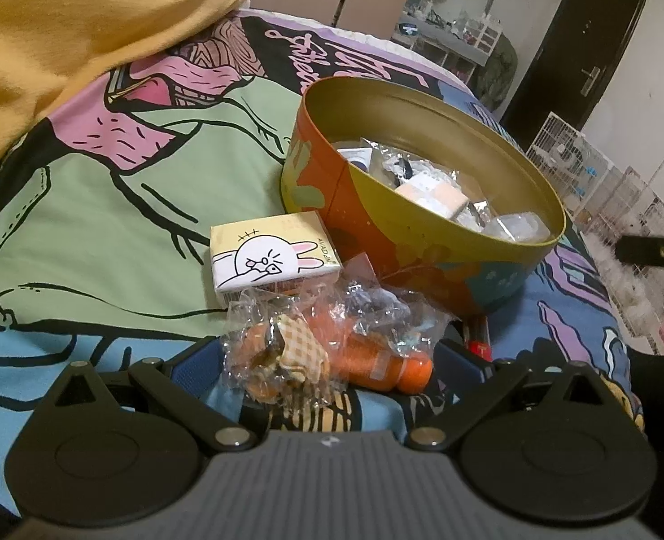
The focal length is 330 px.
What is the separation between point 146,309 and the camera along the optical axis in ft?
0.579

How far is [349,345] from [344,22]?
217.6 centimetres

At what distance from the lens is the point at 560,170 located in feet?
5.153

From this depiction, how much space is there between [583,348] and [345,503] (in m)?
0.340

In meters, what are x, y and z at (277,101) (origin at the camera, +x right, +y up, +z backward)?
(-0.072, 0.220, -0.397)

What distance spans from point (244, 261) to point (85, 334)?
0.330 ft

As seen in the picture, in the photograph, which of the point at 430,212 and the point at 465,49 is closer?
the point at 430,212

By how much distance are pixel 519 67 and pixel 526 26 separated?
1.463ft

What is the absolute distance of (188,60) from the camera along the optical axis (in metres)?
0.393

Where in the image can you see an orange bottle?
[335,346]

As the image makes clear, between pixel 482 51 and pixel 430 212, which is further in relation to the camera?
pixel 482 51

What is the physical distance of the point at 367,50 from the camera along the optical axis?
726 mm

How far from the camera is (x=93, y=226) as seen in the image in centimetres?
19.1

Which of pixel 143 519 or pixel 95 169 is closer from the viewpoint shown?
pixel 143 519

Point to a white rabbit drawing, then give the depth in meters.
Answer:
(268, 254), 0.197 meters

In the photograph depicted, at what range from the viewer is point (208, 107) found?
326 millimetres

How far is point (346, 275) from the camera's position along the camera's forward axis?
20.6 centimetres

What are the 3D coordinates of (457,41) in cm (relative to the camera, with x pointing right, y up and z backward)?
(94.6, 171.4, -197.0)

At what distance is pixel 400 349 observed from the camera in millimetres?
187
